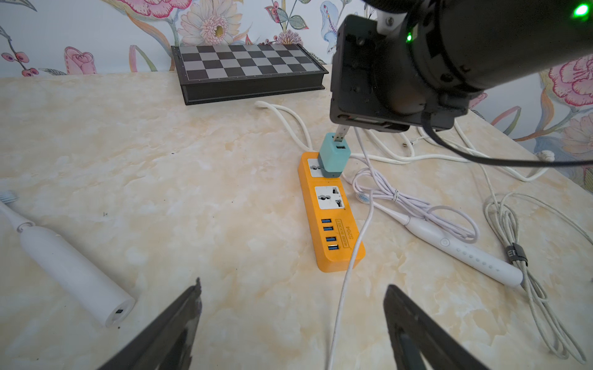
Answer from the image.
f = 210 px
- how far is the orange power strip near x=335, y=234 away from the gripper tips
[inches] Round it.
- 6 in
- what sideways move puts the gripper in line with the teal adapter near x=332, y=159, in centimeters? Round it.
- right: 5 cm
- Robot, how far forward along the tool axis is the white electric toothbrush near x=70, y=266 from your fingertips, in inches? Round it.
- 3 in
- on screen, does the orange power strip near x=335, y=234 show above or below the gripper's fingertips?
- above
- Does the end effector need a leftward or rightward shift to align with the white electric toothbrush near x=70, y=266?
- left
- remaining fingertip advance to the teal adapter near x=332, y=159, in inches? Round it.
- 7 in
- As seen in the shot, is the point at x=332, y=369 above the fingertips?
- no
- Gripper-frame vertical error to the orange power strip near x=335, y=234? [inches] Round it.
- down: 3 in
